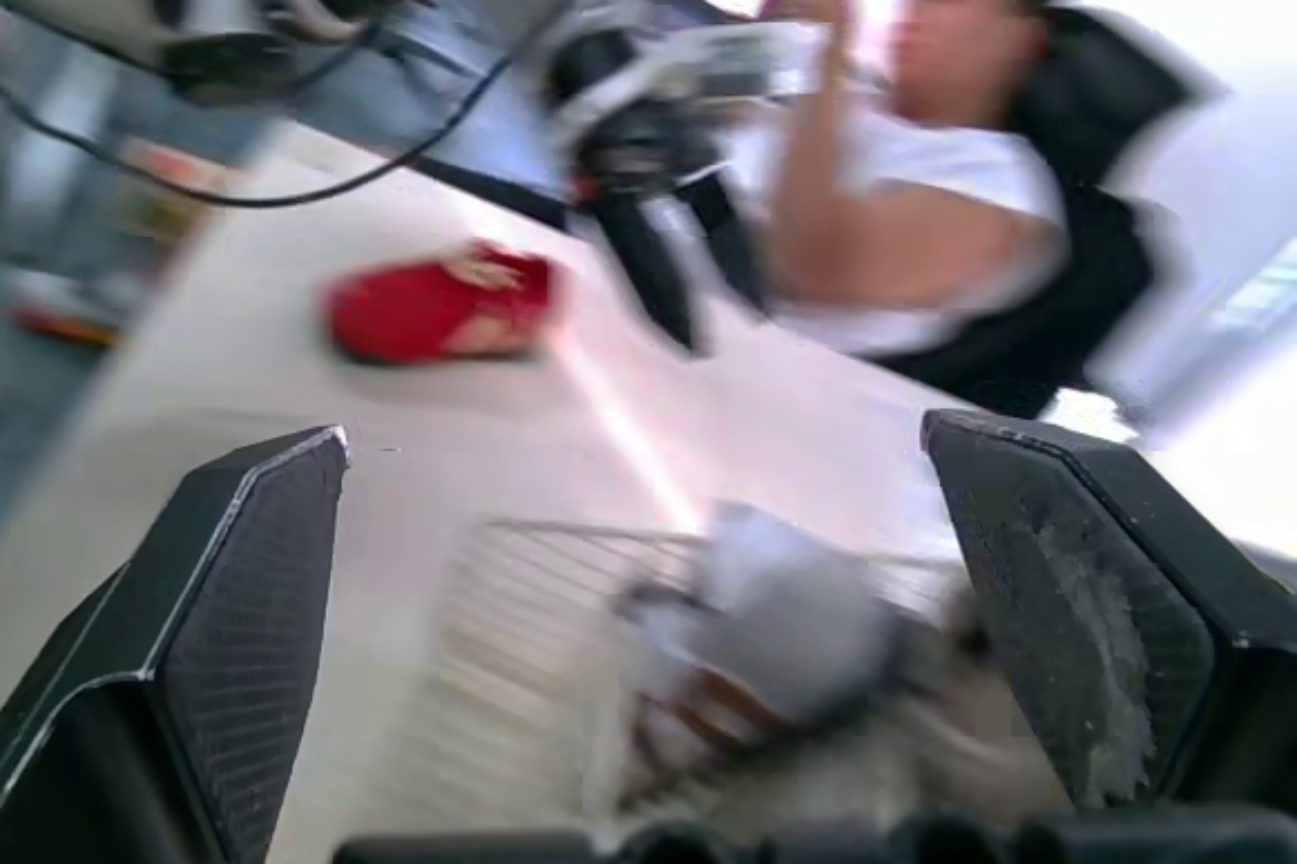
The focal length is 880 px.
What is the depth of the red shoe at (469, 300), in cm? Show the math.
Real size ≈ 14.2 cm
Opposite edges: (327, 311), (551, 294)
Size in the image = √((551 − 327)² + (311 − 294)²) = 225 px
Distance from the camera = focal length × real size ÷ size in the image = 880 × 14.2 ÷ 225 = 55.5 cm
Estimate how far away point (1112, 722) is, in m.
0.069
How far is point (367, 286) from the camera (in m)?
0.538
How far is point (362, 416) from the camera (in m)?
0.509
